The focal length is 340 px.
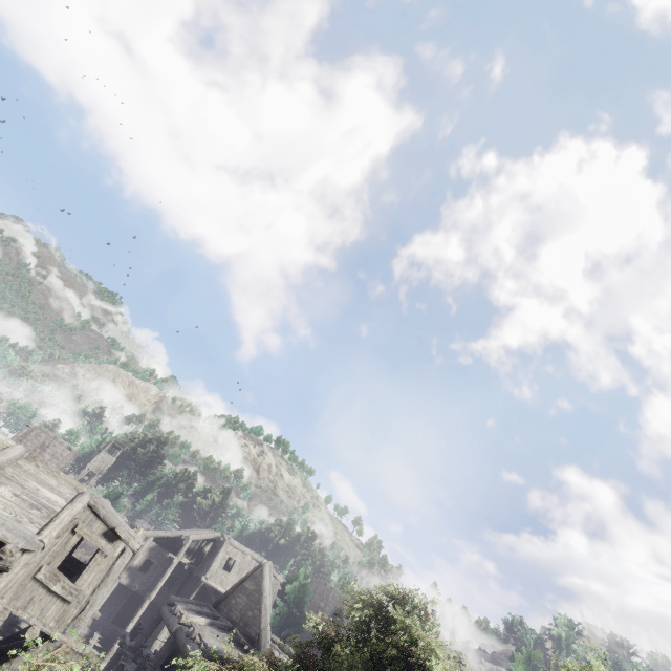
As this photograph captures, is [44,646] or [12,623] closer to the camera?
[44,646]

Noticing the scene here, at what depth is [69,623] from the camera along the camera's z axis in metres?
9.79

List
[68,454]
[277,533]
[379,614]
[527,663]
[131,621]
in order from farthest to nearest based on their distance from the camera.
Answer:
[277,533]
[68,454]
[527,663]
[131,621]
[379,614]

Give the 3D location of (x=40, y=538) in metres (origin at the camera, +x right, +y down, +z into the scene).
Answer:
(-7.53, 5.18, 8.56)

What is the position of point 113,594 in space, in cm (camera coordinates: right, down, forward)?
(-1833, 2145, 2773)

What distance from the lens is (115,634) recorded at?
26766 mm

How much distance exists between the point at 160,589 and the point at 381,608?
87.7 ft

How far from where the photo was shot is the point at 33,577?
9.77 m

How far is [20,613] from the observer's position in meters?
9.34

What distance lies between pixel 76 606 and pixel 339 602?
4330 cm

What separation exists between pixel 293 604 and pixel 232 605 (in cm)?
1569

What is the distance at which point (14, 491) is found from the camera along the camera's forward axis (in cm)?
930

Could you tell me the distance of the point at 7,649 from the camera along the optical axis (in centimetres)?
1032

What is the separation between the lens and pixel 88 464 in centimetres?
6675

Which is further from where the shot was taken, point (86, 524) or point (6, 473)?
point (86, 524)

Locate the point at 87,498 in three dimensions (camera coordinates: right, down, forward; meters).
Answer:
(-7.95, 5.23, 10.76)

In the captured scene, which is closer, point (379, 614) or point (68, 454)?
point (379, 614)

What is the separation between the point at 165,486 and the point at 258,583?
74.8m

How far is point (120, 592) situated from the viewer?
27984 millimetres

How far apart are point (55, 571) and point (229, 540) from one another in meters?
20.0

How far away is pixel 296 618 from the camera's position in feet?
97.8

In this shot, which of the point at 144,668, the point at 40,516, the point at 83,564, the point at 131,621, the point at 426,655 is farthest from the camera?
the point at 131,621

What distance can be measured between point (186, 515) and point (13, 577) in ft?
228
